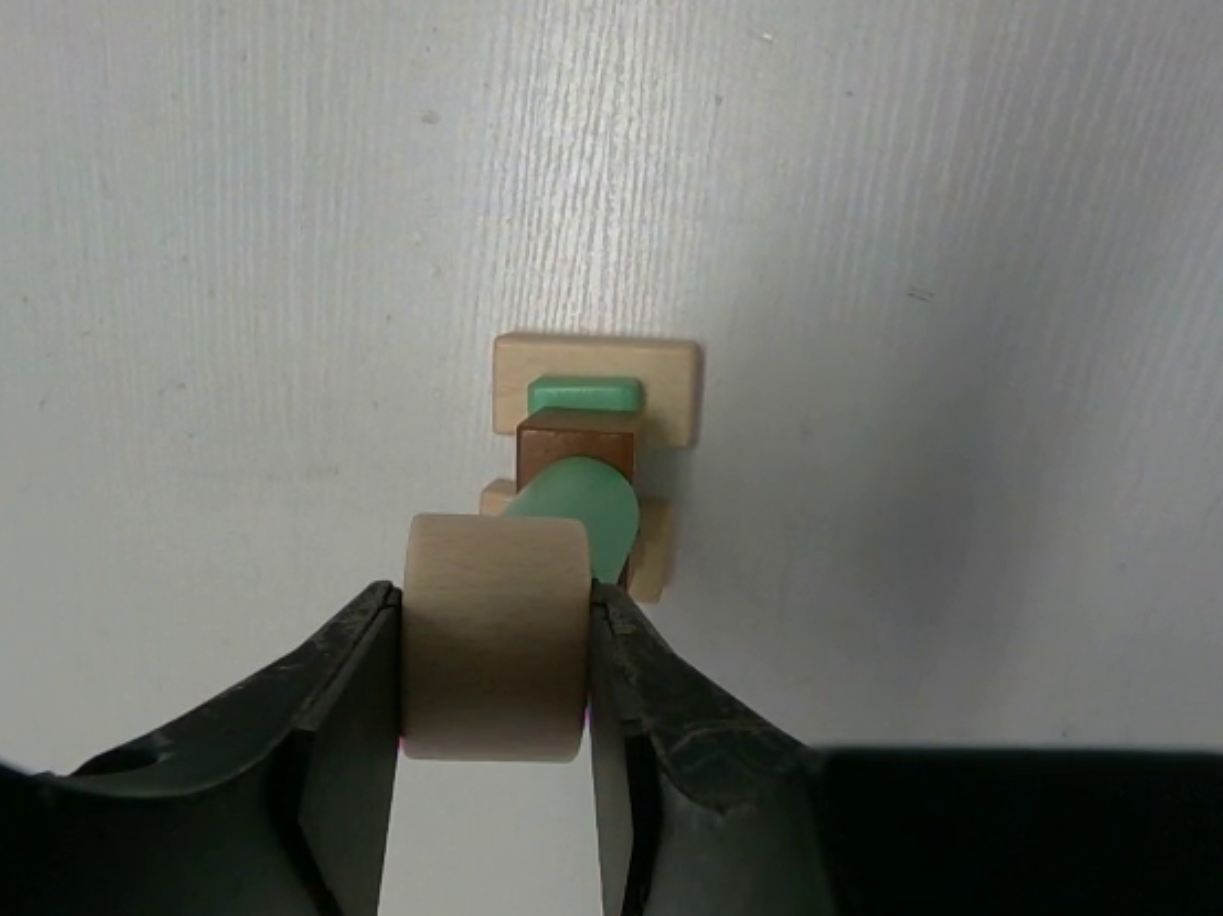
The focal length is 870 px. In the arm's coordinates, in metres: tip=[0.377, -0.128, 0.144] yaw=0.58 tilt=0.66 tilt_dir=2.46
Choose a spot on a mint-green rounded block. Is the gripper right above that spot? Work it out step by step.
Mint-green rounded block: pixel (581, 488)
Spot straight below the gripper: (497, 604)
Offset right in the picture ~ 0.004 m
Offset up in the picture ~ 0.007 m
Picture right, in the arm's axes = (cos(yaw), sin(yaw)) = (cos(0.58), sin(0.58)) = (0.836, 0.548)
Picture up, in the arm's axes = (-sin(yaw), cos(yaw)) = (-0.548, 0.836)
Move = offset right * picture right + offset up * picture up = 0.004 * (0.836, 0.548) + 0.007 * (-0.548, 0.836) = (0.000, 0.008) m
New position = tip + move = (0.377, -0.128) + (0.000, 0.008) = (0.377, -0.120) m
Length of the move = sqrt(0.000**2 + 0.008**2) = 0.008 m
Lined up (within 0.02 m)? 0.008 < 0.02, so yes
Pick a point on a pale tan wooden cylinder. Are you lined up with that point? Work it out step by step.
Pale tan wooden cylinder: pixel (493, 586)
Spot straight below the gripper: (497, 604)
Offset right in the picture ~ 0.003 m
Offset up in the picture ~ 0.009 m
Picture right, in the arm's axes = (cos(yaw), sin(yaw)) = (cos(0.58), sin(0.58)) = (0.836, 0.548)
Picture up, in the arm's axes = (-sin(yaw), cos(yaw)) = (-0.548, 0.836)
Move = offset right * picture right + offset up * picture up = 0.003 * (0.836, 0.548) + 0.009 * (-0.548, 0.836) = (-0.002, 0.009) m
New position = tip + move = (0.377, -0.128) + (-0.002, 0.009) = (0.375, -0.119) m
Length of the move = sqrt((-0.002)**2 + 0.009**2) = 0.009 m
Lined up (within 0.02 m)? 0.009 < 0.02, so yes
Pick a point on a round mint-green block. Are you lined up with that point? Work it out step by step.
Round mint-green block: pixel (572, 393)
Spot straight below the gripper: (497, 604)
Offset right in the picture ~ -0.008 m (measured parallel to the ground, though from here the point appears right of the landing spot)
Offset up in the picture ~ 0.022 m
Picture right, in the arm's axes = (cos(yaw), sin(yaw)) = (cos(0.58), sin(0.58)) = (0.836, 0.548)
Picture up, in the arm's axes = (-sin(yaw), cos(yaw)) = (-0.548, 0.836)
Move = offset right * picture right + offset up * picture up = -0.008 * (0.836, 0.548) + 0.022 * (-0.548, 0.836) = (-0.019, 0.014) m
New position = tip + move = (0.377, -0.128) + (-0.019, 0.014) = (0.358, -0.114) m
Length of the move = sqrt((-0.019)**2 + 0.014**2) = 0.024 m
Lined up (within 0.02 m)? 0.024 >= 0.02, so no
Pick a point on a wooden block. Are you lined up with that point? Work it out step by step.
Wooden block: pixel (524, 356)
Spot straight below the gripper: (497, 604)
Offset right in the picture ~ -0.026 m (measured parallel to the ground, though from here the point appears right of the landing spot)
Offset up in the picture ~ 0.031 m
Picture right, in the arm's axes = (cos(yaw), sin(yaw)) = (cos(0.58), sin(0.58)) = (0.836, 0.548)
Picture up, in the arm's axes = (-sin(yaw), cos(yaw)) = (-0.548, 0.836)
Move = offset right * picture right + offset up * picture up = -0.026 * (0.836, 0.548) + 0.031 * (-0.548, 0.836) = (-0.039, 0.012) m
New position = tip + move = (0.377, -0.128) + (-0.039, 0.012) = (0.338, -0.116) m
Length of the move = sqrt((-0.039)**2 + 0.012**2) = 0.041 m
Lined up (within 0.02 m)? 0.041 >= 0.02, so no
